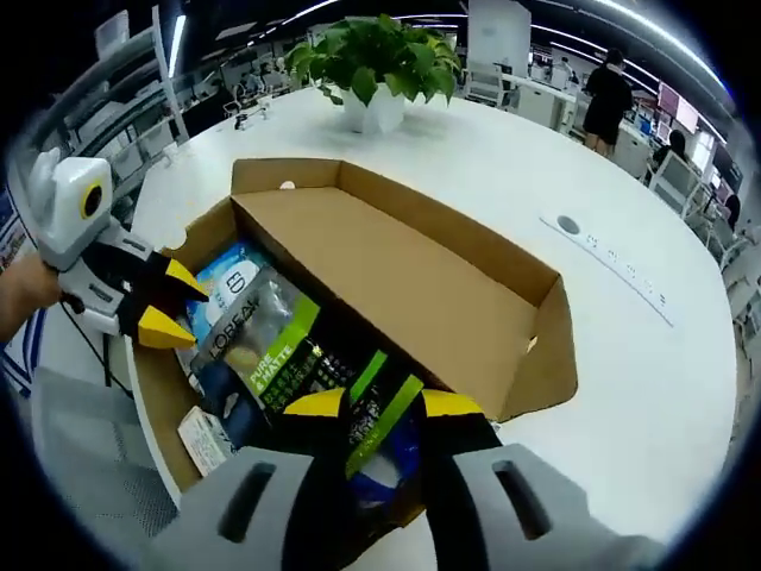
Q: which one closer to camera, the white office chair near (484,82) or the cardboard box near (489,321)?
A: cardboard box
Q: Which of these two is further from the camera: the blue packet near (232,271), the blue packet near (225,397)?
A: blue packet near (232,271)
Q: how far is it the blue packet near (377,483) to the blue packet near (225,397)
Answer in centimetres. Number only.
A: 11.7
